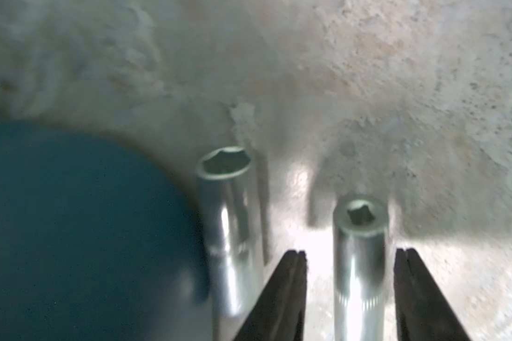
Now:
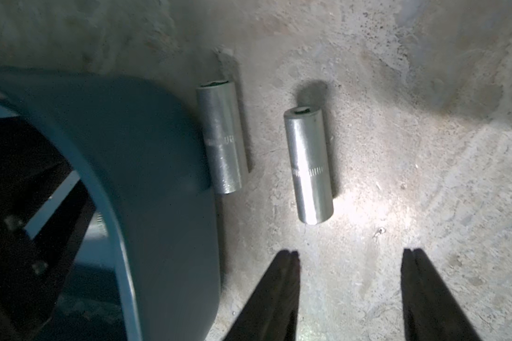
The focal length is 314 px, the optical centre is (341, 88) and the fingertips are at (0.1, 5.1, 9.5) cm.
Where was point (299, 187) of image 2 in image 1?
[344, 316]
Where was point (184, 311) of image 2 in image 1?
out of view
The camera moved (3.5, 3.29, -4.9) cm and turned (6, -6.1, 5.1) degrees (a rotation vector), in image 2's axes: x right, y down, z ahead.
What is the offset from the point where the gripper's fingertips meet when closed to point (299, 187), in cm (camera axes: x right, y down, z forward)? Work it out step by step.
Same point in image 1: (344, 316)
Lens distortion: small
With the camera's turn undone = (344, 316) rotated by (-6, 6.1, -5.1) degrees = (403, 371)
Disparity in y = 371 − 187 = 184 px
Pixels from centre = 371 − 88 = 283 px
Depth = (focal length × move down − pixels from centre × move ahead) / disparity = (314 × 3.29 − 283 × (-4.9)) / 184 = (1033.06 − (-1386.7)) / 184 = 2419.76 / 184 = 13.2 cm
Right of the camera ≈ -1.8 cm
Down from the camera ≈ 3.9 cm
From the fingertips = (right, down, depth) − fingertips = (-1.8, 3.9, 13.2) − (0.1, 5.1, 9.5) = (-1.9, -1.2, 3.7) cm
Is that point where the fingertips would close? no
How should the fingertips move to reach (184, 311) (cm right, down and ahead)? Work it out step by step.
Same point in image 1: out of view, so can't triangulate
Estimated depth ≈ 12.4 cm
Right of the camera ≈ -6.3 cm
Down from the camera ≈ 8.3 cm
From the fingertips = (right, down, depth) − fingertips = (-6.3, 8.3, 12.4) − (0.1, 5.1, 9.5) = (-6.4, 3.2, 2.9) cm
Is that point where the fingertips would close? no
